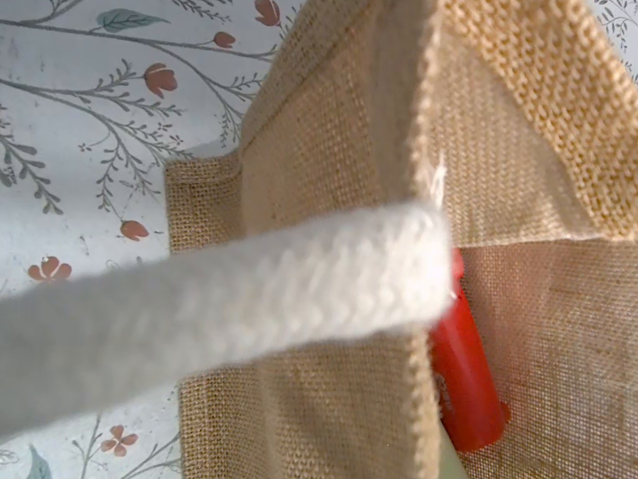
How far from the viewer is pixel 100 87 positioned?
0.269 m

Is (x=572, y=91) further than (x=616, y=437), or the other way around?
(x=616, y=437)

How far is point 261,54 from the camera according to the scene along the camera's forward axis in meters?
0.300

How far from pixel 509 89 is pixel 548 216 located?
43mm

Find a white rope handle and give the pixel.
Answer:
[182, 303]

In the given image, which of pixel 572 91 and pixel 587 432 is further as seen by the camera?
pixel 587 432

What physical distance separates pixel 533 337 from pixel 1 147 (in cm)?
26.1

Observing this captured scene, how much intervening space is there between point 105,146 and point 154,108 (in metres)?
0.030

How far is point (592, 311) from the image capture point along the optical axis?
0.639 ft

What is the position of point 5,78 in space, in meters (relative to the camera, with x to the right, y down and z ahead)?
(-0.136, -0.066, 0.256)

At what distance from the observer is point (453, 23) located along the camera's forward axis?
81 mm

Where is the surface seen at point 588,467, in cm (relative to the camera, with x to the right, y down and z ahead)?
(12.0, 9.6, 19.0)

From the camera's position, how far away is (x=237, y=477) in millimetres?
229

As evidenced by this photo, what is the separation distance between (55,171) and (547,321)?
0.244 m

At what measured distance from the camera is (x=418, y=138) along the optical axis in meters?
0.067

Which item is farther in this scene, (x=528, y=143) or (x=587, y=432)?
(x=587, y=432)

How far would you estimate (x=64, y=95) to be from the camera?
263 millimetres

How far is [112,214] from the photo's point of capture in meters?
0.265
